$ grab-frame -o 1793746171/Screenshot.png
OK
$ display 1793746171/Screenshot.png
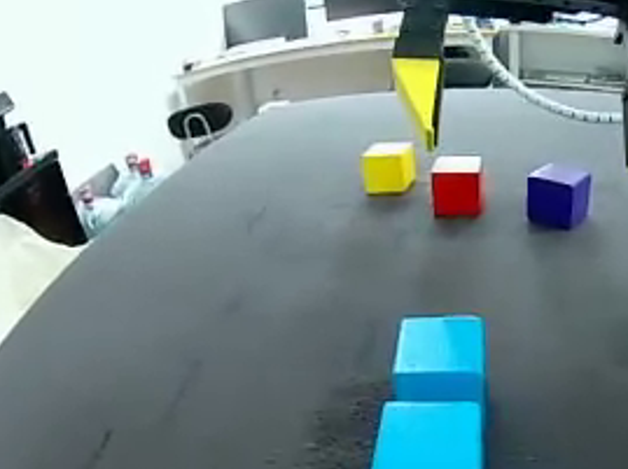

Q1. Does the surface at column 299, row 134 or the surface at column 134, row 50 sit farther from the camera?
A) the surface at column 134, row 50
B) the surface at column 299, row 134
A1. A

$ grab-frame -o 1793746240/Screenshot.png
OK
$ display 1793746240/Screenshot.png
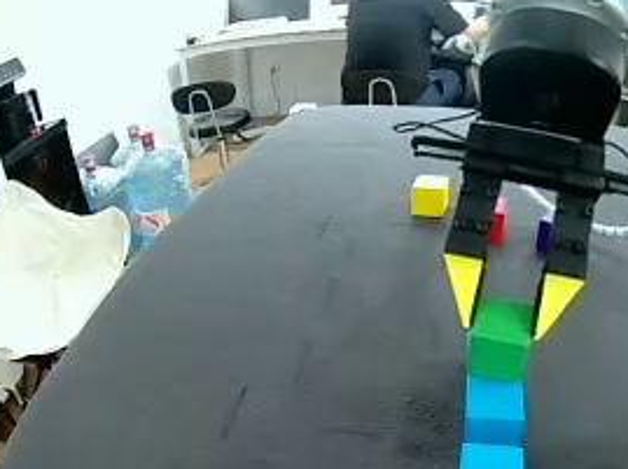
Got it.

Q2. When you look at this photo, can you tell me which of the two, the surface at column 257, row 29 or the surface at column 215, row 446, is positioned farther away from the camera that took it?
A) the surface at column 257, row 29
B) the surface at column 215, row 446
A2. A

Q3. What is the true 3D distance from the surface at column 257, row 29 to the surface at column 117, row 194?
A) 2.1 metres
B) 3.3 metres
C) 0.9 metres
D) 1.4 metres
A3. D

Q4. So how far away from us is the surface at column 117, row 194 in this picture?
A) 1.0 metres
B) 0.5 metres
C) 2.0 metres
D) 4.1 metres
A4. C

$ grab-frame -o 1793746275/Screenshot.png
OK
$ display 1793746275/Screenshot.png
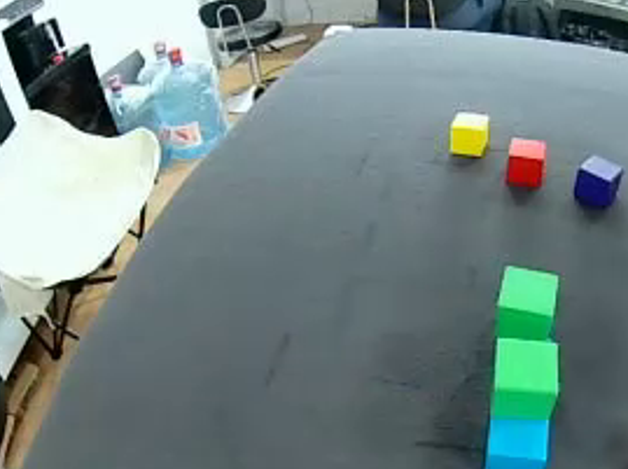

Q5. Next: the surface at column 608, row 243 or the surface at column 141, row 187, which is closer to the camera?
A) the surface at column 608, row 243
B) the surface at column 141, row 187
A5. A

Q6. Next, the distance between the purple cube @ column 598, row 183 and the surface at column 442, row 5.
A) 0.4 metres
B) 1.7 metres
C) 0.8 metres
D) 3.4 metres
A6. B

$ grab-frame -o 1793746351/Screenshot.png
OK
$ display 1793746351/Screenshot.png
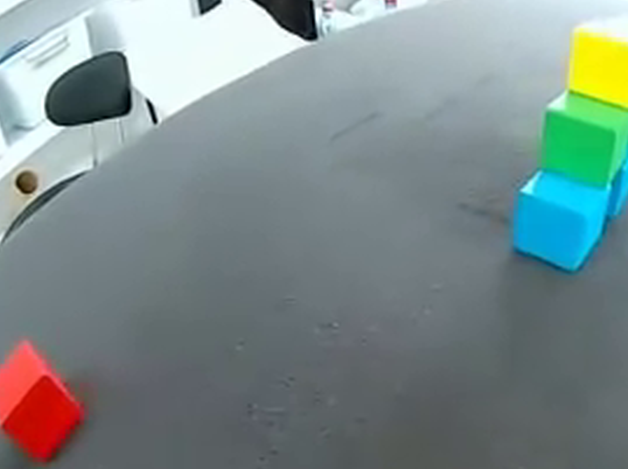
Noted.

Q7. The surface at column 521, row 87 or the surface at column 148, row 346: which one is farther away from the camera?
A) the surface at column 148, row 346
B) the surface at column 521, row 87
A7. B

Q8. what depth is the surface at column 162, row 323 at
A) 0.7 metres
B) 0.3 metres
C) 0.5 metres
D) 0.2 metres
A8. D

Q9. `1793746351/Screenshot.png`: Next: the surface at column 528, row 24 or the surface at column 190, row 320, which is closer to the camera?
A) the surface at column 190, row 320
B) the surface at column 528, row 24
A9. A

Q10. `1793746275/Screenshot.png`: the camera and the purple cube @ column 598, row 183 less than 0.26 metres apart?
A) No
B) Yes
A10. A

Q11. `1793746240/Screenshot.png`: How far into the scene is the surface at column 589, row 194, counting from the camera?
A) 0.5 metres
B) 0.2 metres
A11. B

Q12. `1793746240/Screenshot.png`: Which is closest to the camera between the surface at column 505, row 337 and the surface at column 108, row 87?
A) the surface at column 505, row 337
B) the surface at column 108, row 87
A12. A

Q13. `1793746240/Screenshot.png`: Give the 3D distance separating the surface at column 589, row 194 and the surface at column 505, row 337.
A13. 0.1 metres

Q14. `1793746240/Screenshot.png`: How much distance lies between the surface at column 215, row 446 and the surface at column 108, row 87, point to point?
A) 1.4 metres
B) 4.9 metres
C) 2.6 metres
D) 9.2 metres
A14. C

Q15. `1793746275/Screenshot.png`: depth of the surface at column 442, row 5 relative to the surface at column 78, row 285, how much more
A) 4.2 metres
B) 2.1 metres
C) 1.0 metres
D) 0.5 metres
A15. D

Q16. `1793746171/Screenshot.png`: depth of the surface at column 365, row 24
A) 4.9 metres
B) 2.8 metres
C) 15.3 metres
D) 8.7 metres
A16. B

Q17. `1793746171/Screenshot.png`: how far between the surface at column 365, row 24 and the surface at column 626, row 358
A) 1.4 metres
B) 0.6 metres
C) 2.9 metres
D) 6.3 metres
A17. C

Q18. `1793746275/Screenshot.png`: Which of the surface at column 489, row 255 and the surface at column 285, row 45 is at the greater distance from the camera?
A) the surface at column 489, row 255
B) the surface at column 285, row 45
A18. B

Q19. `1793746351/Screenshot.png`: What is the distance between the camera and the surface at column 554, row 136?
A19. 0.2 metres

